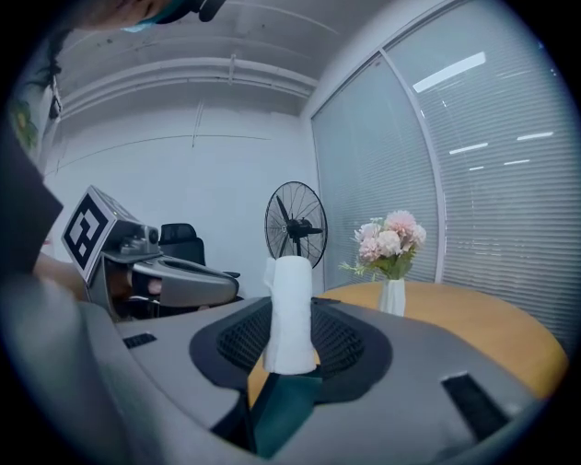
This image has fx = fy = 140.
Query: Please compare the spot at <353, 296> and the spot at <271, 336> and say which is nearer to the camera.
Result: the spot at <271, 336>
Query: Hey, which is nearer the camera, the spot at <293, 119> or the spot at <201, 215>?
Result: the spot at <201, 215>
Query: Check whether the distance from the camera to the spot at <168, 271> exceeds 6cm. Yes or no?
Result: yes
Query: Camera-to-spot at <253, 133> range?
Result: 148cm
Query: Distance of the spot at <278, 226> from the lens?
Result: 134cm
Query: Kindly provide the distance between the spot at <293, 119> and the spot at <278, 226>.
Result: 163cm
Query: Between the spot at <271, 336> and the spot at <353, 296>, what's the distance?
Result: 61cm
